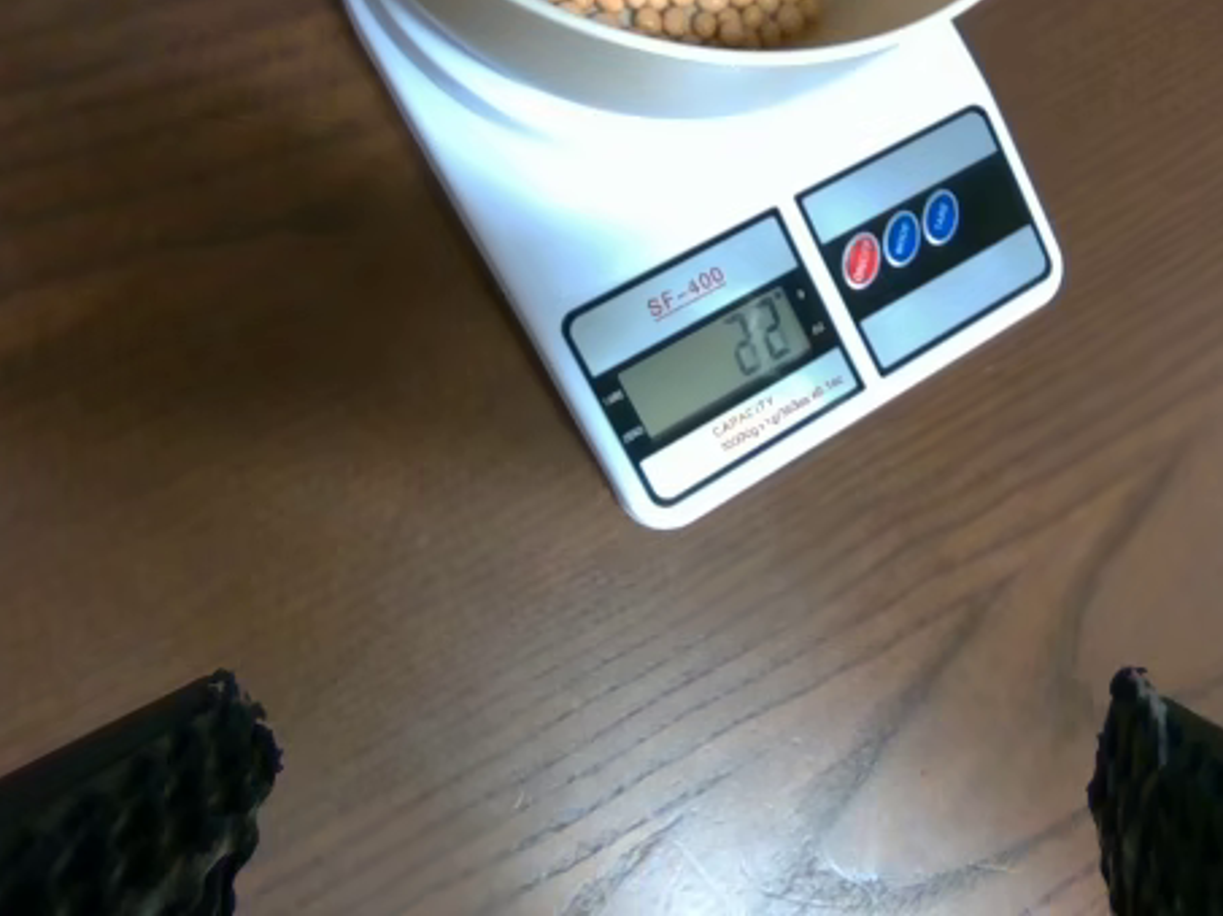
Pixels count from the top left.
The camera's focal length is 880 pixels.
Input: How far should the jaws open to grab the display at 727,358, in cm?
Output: 1.9 centimeters
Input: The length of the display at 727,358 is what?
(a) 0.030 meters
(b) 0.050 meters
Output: b
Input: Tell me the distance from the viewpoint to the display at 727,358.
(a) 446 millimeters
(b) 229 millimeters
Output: b
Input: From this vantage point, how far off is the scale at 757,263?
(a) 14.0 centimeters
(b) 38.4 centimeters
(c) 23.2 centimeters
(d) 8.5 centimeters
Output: c
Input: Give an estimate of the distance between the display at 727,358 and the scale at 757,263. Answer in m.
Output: 0.027 meters
